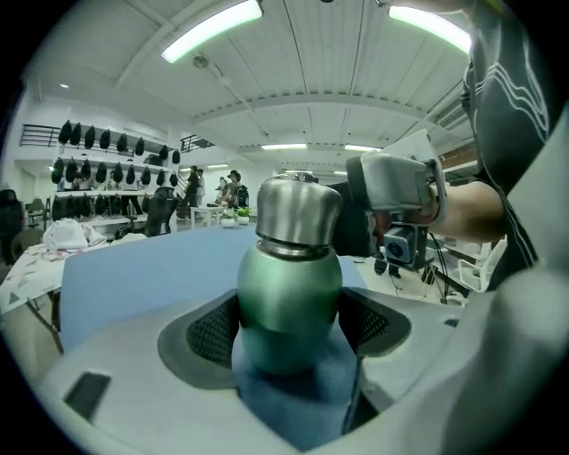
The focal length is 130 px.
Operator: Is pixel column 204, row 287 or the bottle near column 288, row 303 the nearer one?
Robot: bottle near column 288, row 303
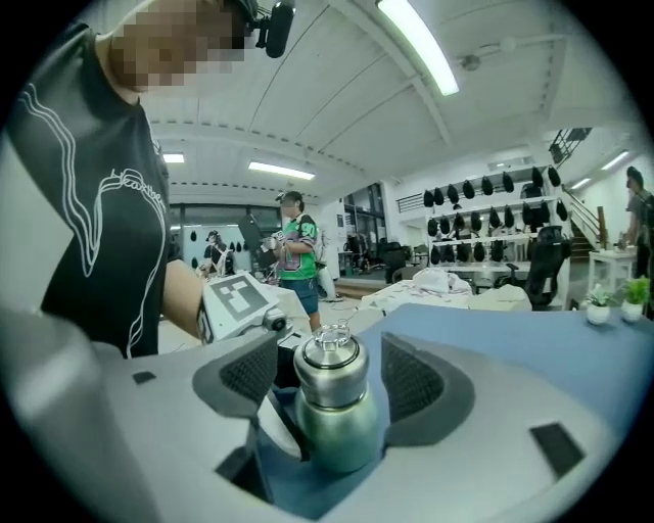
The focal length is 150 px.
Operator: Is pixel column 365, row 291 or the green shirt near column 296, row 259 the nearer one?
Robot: green shirt near column 296, row 259
